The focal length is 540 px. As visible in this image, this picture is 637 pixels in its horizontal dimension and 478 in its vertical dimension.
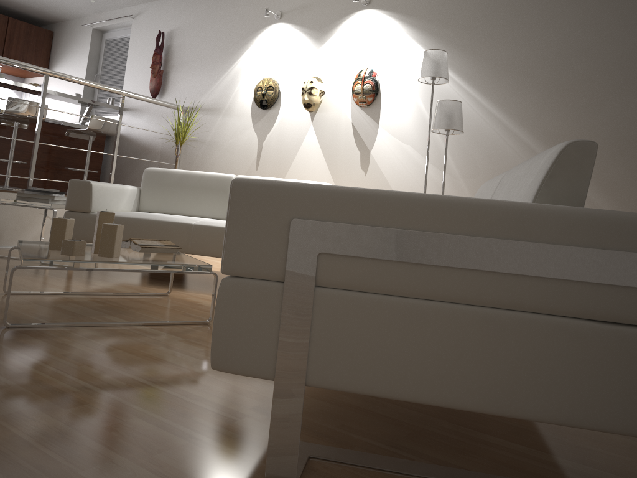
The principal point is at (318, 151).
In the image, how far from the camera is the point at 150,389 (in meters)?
1.48

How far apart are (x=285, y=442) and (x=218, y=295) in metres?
0.31

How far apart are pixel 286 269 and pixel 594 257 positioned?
575 mm

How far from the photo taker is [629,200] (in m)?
3.37

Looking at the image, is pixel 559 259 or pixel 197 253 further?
pixel 197 253

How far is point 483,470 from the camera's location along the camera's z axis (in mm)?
1183

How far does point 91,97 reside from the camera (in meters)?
7.14

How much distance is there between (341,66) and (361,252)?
3818mm

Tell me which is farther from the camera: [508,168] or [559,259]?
[508,168]

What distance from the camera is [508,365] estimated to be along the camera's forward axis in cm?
100

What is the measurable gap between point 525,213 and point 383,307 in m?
0.32

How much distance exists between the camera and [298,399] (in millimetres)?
1048

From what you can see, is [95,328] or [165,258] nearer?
[95,328]

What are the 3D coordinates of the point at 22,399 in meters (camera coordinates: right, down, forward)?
(-0.72, 0.60, 1.33)

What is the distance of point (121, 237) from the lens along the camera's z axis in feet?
7.61

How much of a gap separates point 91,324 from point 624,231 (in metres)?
1.89

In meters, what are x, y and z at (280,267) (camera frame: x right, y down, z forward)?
(-0.08, 0.23, 1.09)

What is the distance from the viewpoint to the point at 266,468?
3.42ft

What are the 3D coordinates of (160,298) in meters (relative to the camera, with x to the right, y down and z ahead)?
(-0.82, 0.76, 2.82)

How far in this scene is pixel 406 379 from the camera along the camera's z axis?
1.02 metres

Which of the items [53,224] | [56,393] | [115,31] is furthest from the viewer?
[115,31]

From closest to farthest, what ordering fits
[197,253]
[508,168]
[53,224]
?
[53,224], [197,253], [508,168]

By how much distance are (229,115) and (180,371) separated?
3971mm
